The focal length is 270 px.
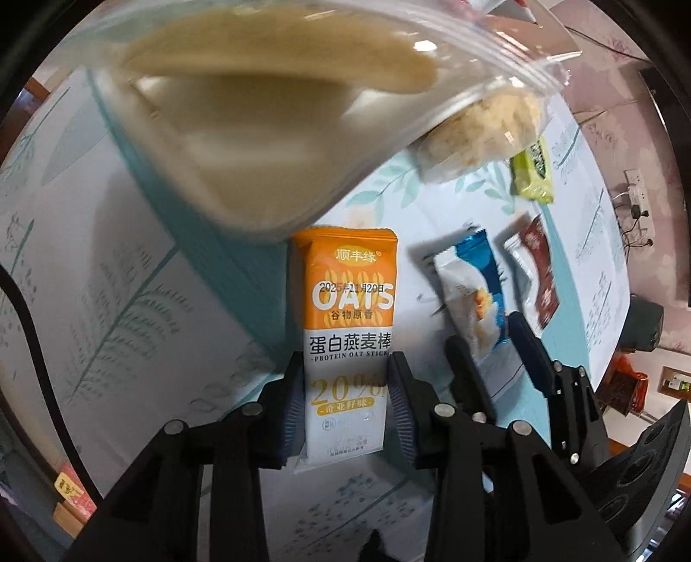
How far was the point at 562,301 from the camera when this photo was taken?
0.504 ft

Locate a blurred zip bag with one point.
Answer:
(258, 87)

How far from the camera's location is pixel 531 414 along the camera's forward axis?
15.6 centimetres

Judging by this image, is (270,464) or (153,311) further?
(153,311)

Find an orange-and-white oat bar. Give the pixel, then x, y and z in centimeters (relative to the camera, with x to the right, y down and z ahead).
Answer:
[345,328], at (0.1, 1.2, 9.5)

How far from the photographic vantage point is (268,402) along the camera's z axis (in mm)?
79

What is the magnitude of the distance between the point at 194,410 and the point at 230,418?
0.045 metres

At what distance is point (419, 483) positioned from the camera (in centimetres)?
13.1

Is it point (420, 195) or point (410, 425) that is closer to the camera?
point (410, 425)

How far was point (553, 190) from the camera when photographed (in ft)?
0.474

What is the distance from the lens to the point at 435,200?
0.386ft

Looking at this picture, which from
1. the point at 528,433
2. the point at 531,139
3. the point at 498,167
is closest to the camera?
the point at 528,433

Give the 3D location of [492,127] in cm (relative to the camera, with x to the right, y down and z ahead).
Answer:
(6.1, -6.8, 8.1)

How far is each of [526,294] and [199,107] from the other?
20.1cm

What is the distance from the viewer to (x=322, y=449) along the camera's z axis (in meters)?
0.101

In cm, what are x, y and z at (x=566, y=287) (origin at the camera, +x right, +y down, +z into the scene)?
(17.5, -0.4, 15.4)

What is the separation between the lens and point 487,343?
0.126 meters

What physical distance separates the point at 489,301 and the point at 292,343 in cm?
9.8

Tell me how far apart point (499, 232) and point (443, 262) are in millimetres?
49
